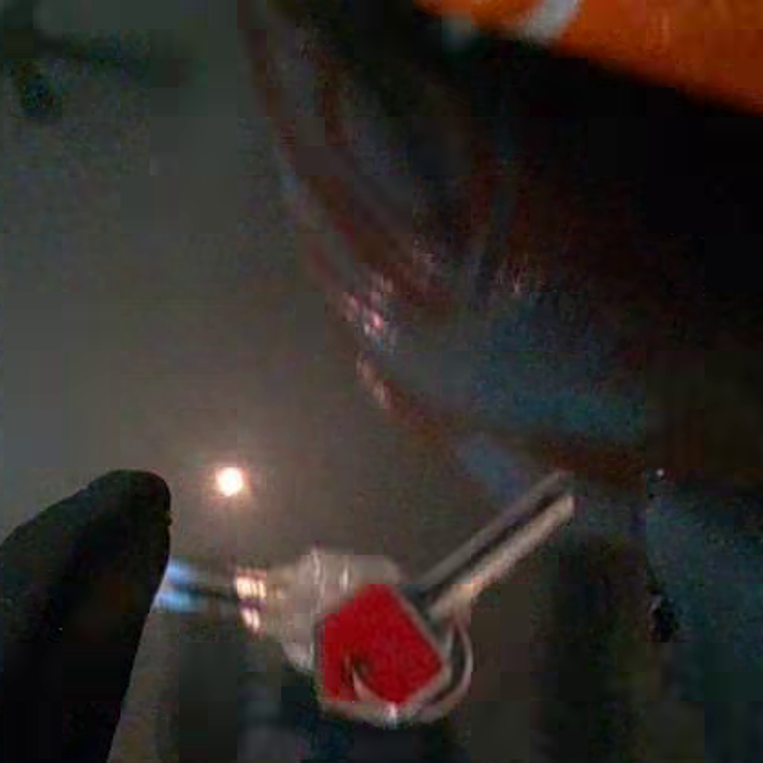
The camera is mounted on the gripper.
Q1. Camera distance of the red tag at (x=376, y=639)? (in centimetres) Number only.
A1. 11.6

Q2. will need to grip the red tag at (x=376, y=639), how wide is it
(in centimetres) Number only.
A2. 1.9

